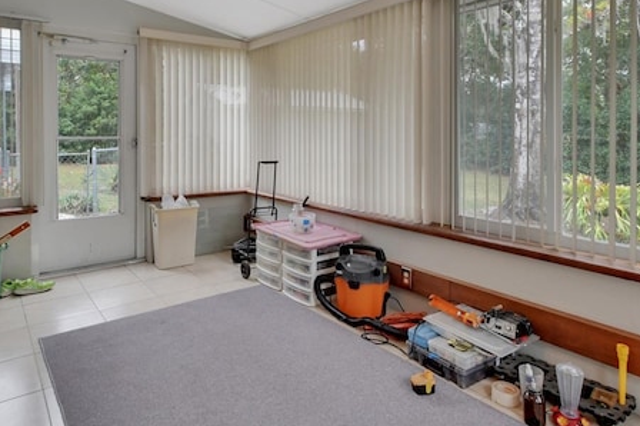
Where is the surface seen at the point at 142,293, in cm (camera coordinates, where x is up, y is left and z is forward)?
(-68, 151, 383)

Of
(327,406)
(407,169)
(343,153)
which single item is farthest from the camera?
(343,153)

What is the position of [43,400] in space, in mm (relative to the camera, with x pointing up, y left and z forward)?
(-942, 1389, 2266)

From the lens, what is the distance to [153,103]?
456 centimetres

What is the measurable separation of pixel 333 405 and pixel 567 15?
2355mm

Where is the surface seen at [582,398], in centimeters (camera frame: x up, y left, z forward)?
(-90, -128, 228)

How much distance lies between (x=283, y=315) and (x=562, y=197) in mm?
2012

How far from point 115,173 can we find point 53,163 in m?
0.55

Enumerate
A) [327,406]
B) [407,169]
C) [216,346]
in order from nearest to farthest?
[327,406]
[216,346]
[407,169]

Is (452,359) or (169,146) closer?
(452,359)

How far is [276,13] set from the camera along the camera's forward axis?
4.15m

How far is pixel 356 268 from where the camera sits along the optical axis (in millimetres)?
3251

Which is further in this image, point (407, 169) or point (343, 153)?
point (343, 153)

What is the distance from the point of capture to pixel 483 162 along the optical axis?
9.52 ft

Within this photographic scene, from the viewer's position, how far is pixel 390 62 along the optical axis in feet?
11.3

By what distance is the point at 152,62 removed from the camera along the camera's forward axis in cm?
453

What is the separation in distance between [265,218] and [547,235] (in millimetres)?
2998

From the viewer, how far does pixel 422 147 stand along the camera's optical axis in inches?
128

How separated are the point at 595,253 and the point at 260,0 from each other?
10.5ft

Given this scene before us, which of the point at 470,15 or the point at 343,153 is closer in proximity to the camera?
the point at 470,15

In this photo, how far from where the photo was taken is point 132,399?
2.28 meters

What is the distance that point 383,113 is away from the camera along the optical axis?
11.7ft

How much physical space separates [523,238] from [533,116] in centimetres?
71
